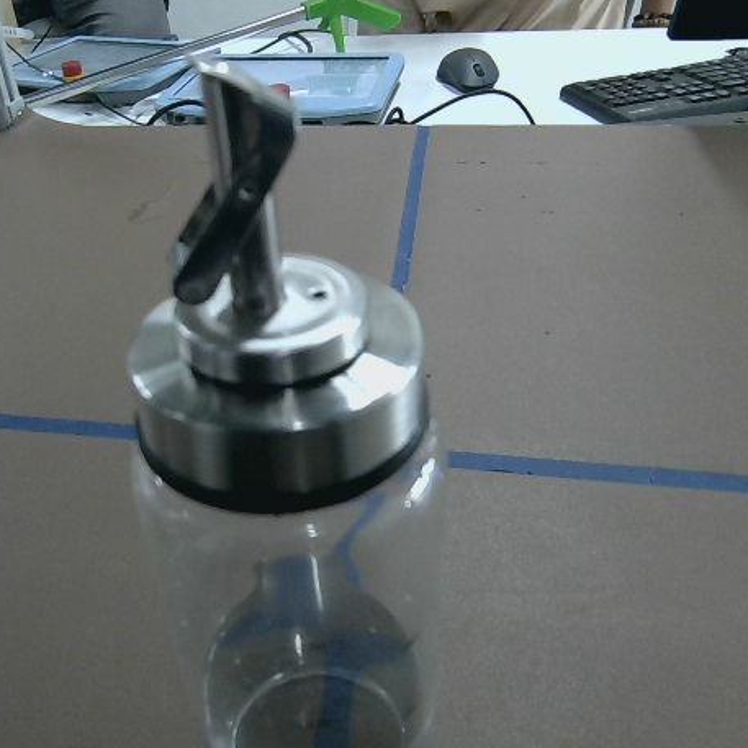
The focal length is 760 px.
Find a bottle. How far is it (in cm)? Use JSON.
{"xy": [288, 473], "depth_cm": 11.4}
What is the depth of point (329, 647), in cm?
13.6
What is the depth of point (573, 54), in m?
1.085
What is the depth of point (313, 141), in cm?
64.0
